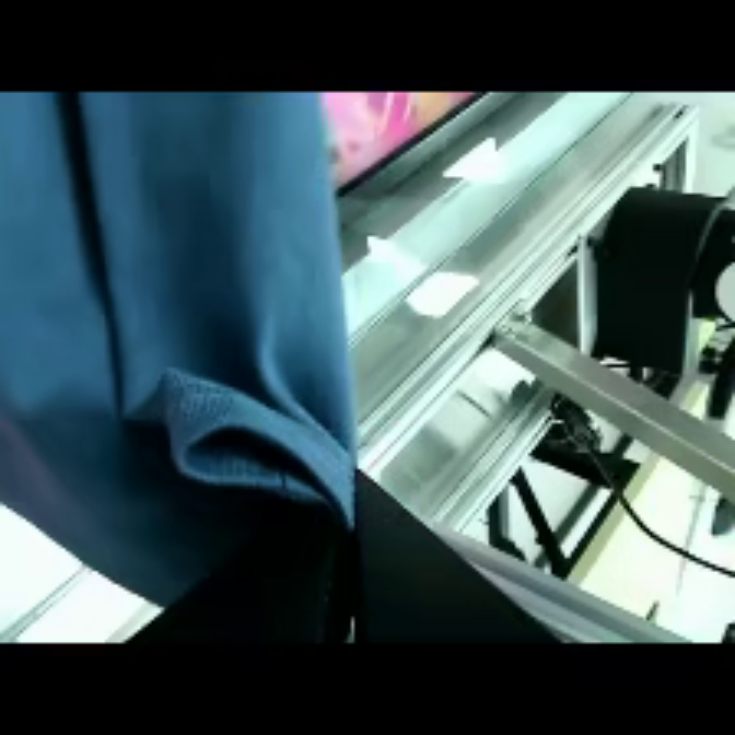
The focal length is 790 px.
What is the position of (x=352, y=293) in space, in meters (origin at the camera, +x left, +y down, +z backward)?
(-0.005, -0.045, -0.408)

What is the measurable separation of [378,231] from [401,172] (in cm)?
4.9

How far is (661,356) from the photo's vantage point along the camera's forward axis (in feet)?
2.03

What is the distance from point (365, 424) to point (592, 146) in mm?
318

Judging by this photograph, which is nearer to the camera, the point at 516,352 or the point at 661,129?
the point at 516,352

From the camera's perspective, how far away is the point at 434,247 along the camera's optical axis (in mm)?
459

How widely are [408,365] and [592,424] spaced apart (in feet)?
0.81

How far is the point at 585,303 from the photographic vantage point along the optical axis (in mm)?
611

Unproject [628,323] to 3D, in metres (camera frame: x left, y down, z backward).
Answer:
(-0.225, -0.045, -0.620)

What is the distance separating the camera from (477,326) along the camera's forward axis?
50.4 centimetres

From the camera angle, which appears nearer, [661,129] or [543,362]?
[543,362]

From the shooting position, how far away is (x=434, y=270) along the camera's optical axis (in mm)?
465

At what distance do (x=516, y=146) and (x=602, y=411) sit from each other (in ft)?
0.60

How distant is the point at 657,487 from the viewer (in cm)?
87.3

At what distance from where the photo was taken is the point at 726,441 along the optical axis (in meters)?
0.41

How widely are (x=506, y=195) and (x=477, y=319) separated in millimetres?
85

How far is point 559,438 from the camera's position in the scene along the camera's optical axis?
660 millimetres

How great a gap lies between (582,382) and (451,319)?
3.58 inches

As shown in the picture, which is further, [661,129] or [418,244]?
[661,129]

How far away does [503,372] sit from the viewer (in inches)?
22.29

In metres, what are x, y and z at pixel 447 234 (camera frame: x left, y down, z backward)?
(-0.062, -0.086, -0.467)
